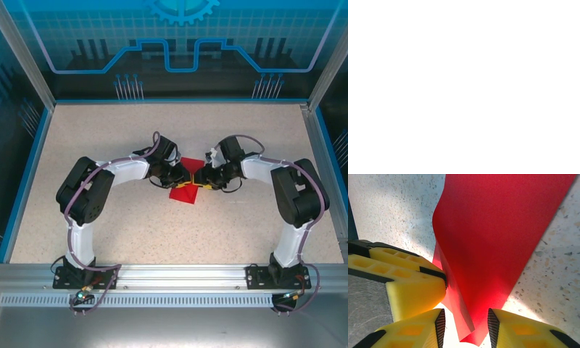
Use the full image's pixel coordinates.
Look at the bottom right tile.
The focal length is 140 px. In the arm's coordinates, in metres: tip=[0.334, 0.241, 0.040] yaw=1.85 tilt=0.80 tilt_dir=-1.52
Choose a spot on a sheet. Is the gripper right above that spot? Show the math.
Sheet: at (500, 228)
Going straight down, the gripper lands at: (494, 297)
Error right in the picture ≈ 0.002 m
Error up in the picture ≈ 0.055 m
Picture right, in the arm's axes = (cos(yaw), sin(yaw)) = (cos(1.85), sin(1.85)) = (-0.276, 0.961)
Picture up, in the arm's axes = (-sin(yaw), cos(yaw)) = (-0.961, -0.276)
Move = error right × picture right + error up × picture up = 0.002 × (-0.276, 0.961) + 0.055 × (-0.961, -0.276) = (-0.053, -0.013) m
Target = tip + move = (0.334, 0.241) + (-0.053, -0.013) = (0.281, 0.228) m
Distance to move = √((-0.053)² + (-0.013)²) = 0.055 m
Lined up (within 0.02 m)? 0.055 ≥ 0.02, so no
